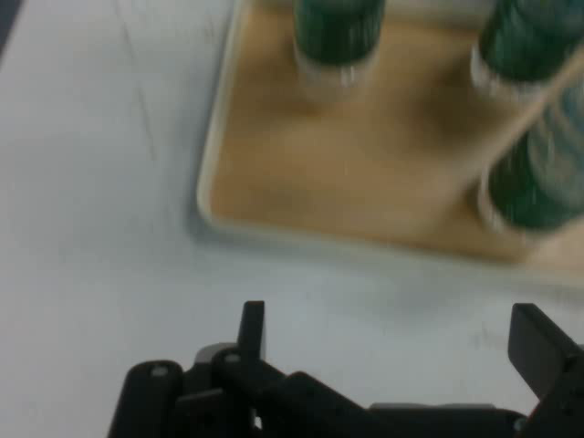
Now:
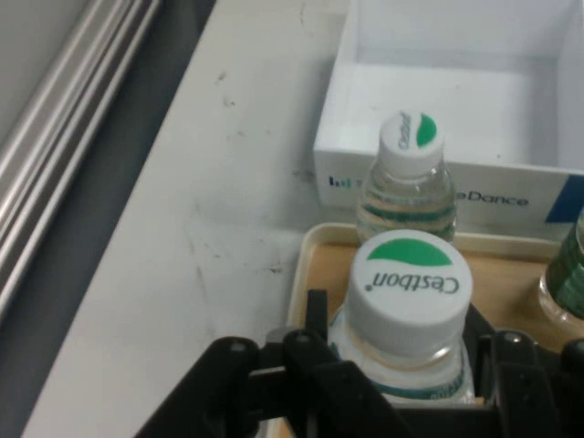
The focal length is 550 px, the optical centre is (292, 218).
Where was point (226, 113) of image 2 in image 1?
out of view
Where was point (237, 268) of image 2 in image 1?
[167, 29]
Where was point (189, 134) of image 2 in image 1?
out of view
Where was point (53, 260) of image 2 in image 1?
out of view
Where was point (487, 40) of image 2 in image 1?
out of view
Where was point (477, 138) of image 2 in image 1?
out of view
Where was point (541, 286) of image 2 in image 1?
[471, 53]
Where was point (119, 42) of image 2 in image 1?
out of view
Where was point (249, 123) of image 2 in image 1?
out of view
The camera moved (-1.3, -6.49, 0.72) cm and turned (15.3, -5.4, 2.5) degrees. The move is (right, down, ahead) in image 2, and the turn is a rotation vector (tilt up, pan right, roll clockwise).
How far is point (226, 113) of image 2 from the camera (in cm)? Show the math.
Match in image 1: out of view, so can't triangulate
Depth by eye ≈ 54.4 cm
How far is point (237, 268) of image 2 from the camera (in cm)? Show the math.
Match in image 1: (167, 29)
Lens distortion: small
With the camera's turn undone = (167, 29) rotated by (-15.3, 5.4, -2.5) degrees = (221, 189)
Disparity in y = 189 − 268 = -79 px
Pixels from centre = 189 − 218 = -29 px
Depth = (focal length × move down − pixels from centre × move ahead) / disparity = (550 × (-6.49) − (-29) × 0.72) / (-79) = (-3569.5 − (-20.88)) / (-79) = -3548.62 / (-79) = 44.9 cm
